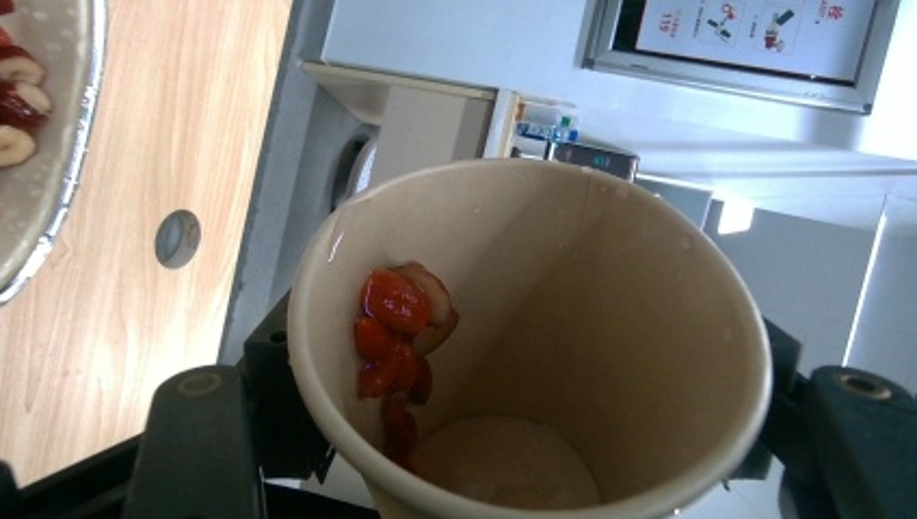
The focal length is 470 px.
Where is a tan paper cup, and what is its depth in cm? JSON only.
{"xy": [591, 416], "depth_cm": 12.5}
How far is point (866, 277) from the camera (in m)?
1.915
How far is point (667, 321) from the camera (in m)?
0.091
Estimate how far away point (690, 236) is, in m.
0.085
